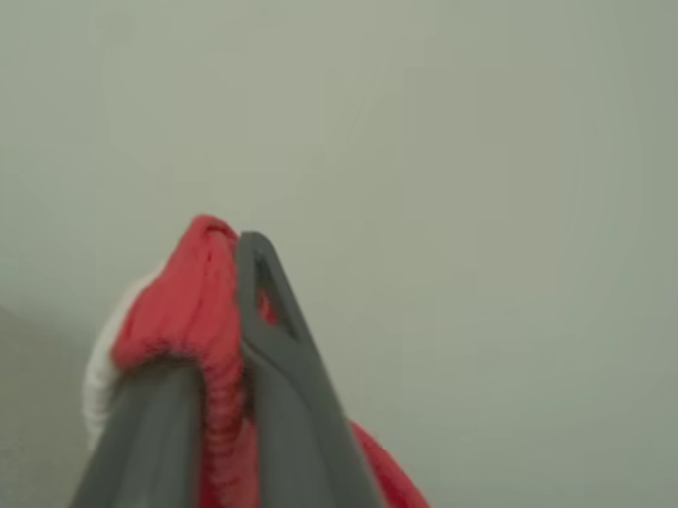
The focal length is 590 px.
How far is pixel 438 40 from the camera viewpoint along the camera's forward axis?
47.5 cm

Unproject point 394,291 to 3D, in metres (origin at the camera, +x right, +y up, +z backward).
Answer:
(0.046, -0.032, -0.538)

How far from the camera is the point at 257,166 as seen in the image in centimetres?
55.1

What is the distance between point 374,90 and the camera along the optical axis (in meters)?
0.499

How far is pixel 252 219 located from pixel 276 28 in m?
0.181

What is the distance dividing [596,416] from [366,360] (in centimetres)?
18.6

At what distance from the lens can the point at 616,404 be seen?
503 mm

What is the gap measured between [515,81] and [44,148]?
0.509m

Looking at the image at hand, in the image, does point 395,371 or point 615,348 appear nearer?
point 615,348

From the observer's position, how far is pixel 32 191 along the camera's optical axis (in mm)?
661

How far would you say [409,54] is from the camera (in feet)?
1.591

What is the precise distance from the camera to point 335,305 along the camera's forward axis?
559 millimetres

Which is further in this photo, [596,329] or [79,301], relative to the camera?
[79,301]

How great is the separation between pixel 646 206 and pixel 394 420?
0.907ft

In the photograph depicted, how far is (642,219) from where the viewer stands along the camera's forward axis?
18.25 inches

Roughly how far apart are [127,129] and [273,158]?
175 millimetres

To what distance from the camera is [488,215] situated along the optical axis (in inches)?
19.54

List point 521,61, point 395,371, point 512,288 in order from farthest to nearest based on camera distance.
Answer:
point 395,371 → point 512,288 → point 521,61

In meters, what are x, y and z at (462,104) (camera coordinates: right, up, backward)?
(0.097, 0.120, -0.481)

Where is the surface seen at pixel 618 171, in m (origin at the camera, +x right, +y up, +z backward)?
(0.202, 0.062, -0.460)

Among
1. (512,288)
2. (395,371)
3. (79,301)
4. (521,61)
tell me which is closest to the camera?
(521,61)

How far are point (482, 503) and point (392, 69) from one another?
0.383 m
